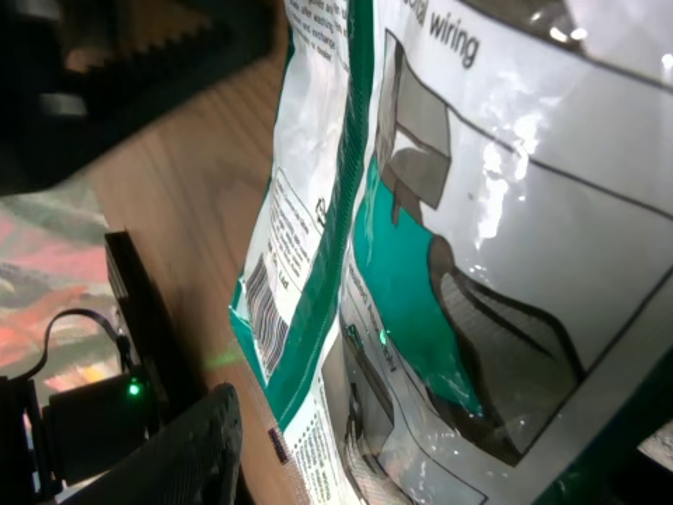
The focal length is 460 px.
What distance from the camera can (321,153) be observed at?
0.131m

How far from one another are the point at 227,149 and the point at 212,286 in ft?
0.294

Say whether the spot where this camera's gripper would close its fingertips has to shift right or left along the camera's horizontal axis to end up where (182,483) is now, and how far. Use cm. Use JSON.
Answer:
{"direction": "left", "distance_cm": 3.0}

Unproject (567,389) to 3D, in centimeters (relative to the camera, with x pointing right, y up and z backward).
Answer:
(3.1, -1.8, -5.9)

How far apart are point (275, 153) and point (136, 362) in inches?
10.78

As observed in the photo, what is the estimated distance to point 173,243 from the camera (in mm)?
318

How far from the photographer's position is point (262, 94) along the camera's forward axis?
0.550ft

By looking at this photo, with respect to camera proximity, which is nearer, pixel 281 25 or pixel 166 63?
pixel 166 63

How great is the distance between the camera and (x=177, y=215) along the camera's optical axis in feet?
0.966

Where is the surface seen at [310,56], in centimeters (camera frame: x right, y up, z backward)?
(-0.7, 5.4, -12.6)

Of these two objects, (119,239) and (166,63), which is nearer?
(166,63)

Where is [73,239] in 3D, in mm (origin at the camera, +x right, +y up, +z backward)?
(-486, 25, -877)

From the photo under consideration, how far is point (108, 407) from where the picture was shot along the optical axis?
0.324 m

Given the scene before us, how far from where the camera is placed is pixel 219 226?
231 millimetres

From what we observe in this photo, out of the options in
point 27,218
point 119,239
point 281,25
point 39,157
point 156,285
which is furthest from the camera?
point 27,218

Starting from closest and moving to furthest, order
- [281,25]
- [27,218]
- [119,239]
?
[281,25] < [119,239] < [27,218]

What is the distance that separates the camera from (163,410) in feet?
1.061

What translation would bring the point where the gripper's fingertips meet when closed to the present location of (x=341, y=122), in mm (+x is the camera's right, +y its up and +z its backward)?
(-5, 68, -24)

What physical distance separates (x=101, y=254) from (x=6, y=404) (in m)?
0.664

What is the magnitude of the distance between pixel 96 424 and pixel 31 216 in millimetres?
641

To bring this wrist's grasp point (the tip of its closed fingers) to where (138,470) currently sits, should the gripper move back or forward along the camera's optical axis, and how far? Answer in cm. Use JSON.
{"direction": "back", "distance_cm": 3.1}

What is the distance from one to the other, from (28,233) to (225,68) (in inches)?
34.12

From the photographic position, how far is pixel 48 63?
101 millimetres

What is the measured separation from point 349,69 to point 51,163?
0.073 metres

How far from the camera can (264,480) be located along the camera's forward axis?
0.805ft

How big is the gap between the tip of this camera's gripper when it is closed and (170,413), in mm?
269

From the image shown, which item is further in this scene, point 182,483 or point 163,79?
point 163,79
